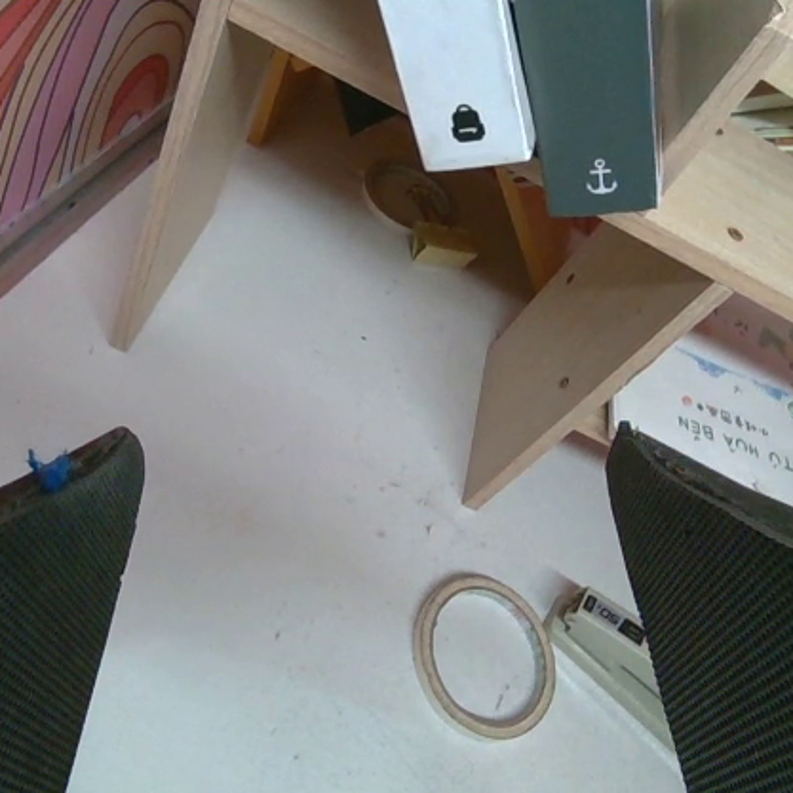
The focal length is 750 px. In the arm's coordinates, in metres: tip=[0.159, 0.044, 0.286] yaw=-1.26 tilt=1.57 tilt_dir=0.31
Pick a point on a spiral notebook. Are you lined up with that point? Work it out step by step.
Spiral notebook: pixel (755, 398)
Spot straight below the gripper: (133, 741)
Offset right in the picture ≈ 0.327 m
Offset up in the picture ≈ 0.202 m
Picture right, in the arm's axes = (cos(yaw), sin(yaw)) = (cos(-1.26), sin(-1.26)) = (0.306, -0.952)
Picture up, in the arm's axes = (-sin(yaw), cos(yaw)) = (0.952, 0.306)
Move = offset right * picture right + offset up * picture up = 0.327 * (0.306, -0.952) + 0.202 * (0.952, 0.306) = (0.292, -0.249) m
Goal = tip + move = (0.159, 0.044) + (0.292, -0.249) = (0.451, -0.205) m
Distance to move = sqrt(0.292^2 + (-0.249)^2) = 0.384 m
Lined up (within 0.02 m)? 0.384 >= 0.02, so no
